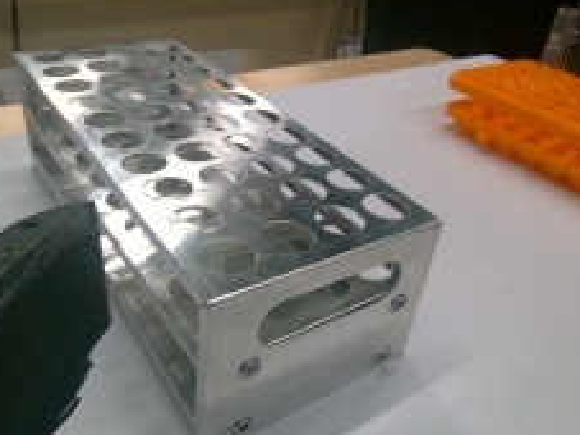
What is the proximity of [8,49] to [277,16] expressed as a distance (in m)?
0.829

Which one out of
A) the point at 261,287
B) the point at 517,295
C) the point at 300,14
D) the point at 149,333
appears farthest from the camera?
the point at 300,14

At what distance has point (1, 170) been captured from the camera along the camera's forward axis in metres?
0.356

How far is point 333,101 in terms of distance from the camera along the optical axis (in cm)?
51.6

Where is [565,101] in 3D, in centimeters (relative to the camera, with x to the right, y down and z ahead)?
(22.2, -9.4, 43.3)

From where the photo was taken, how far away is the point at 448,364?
0.818 ft

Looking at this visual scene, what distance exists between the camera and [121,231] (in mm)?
231

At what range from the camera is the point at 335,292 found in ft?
0.660

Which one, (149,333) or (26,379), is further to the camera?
(149,333)

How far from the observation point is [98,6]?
1541 mm

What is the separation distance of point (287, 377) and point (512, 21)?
1.377 m

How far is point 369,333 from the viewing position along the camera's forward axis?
225mm

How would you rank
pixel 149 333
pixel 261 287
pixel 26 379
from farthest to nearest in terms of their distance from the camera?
pixel 149 333 → pixel 261 287 → pixel 26 379

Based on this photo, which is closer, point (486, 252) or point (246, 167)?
point (246, 167)

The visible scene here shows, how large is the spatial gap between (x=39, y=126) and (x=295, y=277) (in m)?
0.210

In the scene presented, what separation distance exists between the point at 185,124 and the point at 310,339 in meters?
0.120

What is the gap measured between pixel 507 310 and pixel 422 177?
14.1 cm

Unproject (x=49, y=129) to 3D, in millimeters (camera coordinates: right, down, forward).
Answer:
(-130, -48, 307)

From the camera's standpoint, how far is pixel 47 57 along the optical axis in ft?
1.069

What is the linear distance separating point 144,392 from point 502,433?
0.144 meters

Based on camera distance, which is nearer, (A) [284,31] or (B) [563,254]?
(B) [563,254]

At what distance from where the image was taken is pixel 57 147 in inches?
11.66

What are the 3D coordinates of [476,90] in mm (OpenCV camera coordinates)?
(152, -103, 442)
